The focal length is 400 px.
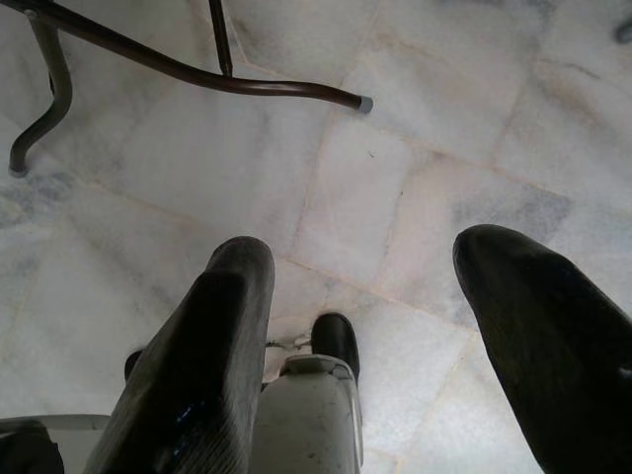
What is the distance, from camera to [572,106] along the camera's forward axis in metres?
0.638

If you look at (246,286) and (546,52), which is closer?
(246,286)

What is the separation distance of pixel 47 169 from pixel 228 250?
0.770m

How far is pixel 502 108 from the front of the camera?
64.4cm

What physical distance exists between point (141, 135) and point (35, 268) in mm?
292

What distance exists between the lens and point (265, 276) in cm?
8.9

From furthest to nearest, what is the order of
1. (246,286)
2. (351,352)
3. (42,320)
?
(42,320)
(351,352)
(246,286)

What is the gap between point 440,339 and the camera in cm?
62.1

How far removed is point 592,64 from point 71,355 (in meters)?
0.976

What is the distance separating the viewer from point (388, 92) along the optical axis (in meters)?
0.658

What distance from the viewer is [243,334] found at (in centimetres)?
6.5

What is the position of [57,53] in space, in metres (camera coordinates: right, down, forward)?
(-0.310, -0.219, 0.479)

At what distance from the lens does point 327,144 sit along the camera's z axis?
65.8 cm

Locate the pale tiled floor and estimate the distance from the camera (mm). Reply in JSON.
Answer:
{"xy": [395, 197], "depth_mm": 643}

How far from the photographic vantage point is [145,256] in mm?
671

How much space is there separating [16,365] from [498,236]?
32.84 inches

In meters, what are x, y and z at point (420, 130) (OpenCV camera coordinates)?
(0.168, -0.170, 0.649)
